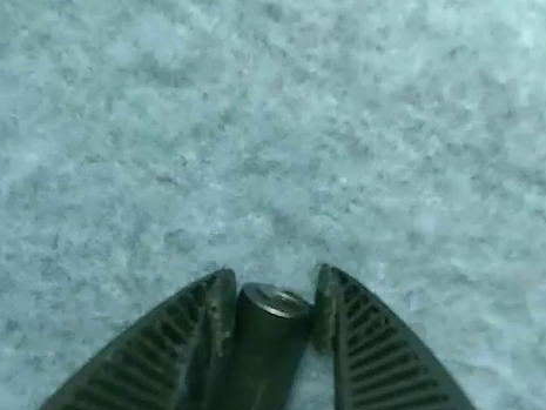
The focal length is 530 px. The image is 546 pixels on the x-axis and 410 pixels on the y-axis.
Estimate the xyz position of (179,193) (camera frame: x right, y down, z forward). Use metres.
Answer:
(-0.022, -0.003, 0.123)

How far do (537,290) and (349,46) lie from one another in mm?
66

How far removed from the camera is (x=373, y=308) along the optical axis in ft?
0.357

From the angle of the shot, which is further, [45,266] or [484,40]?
[45,266]

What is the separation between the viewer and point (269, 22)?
4.50 inches

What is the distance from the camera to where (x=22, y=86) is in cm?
12.5

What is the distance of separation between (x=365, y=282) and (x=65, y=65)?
0.279 feet

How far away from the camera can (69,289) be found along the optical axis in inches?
5.13

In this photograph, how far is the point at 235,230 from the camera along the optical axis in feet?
0.401

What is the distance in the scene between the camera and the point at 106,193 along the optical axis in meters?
0.125

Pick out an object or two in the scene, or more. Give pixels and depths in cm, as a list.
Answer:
- dark sleeve (261,377): 11.4 cm

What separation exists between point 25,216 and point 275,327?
0.067m

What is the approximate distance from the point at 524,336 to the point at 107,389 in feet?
0.284

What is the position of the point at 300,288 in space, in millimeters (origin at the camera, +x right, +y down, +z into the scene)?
(6, 19, 122)

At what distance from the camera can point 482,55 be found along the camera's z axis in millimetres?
109

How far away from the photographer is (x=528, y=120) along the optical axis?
0.360ft
